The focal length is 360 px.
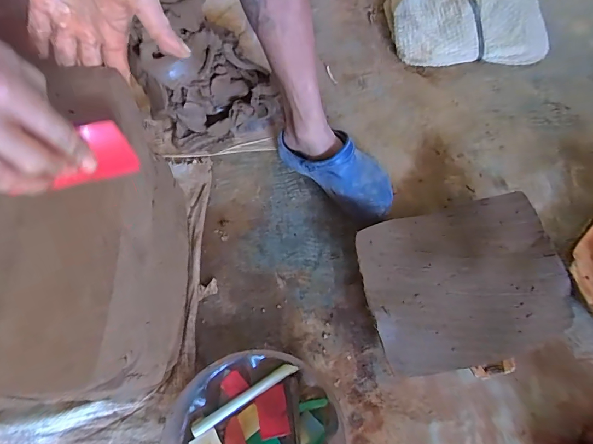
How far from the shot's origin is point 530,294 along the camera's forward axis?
564 mm

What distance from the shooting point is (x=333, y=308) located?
63.2 cm

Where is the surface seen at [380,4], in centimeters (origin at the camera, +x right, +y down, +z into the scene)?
(20.5, -53.2, 88.4)

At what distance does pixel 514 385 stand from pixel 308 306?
1.152 ft

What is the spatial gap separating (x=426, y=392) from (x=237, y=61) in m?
0.698

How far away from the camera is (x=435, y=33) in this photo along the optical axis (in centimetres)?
78.5

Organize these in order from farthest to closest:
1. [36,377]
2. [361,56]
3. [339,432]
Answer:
[361,56] → [339,432] → [36,377]

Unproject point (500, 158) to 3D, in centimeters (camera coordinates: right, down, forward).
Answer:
(40.4, -12.5, 71.5)

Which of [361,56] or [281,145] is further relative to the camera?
[361,56]

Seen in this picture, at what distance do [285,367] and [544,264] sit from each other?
43.9cm

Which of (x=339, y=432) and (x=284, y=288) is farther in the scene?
(x=284, y=288)

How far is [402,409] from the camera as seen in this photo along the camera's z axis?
0.575 m

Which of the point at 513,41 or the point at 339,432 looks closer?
the point at 339,432

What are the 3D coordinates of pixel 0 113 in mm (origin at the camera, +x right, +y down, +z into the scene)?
(-216, -79, 263)

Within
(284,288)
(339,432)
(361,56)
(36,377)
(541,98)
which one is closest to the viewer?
(36,377)

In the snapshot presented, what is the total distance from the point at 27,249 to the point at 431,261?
1.740 ft

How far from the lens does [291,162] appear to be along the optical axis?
27.62 inches

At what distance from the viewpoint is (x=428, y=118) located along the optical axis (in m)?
0.765

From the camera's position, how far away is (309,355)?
0.611m

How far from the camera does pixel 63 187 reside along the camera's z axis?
1.075ft

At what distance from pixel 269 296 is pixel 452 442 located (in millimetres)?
363

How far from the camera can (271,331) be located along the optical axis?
616mm

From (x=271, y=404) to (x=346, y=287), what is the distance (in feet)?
0.730
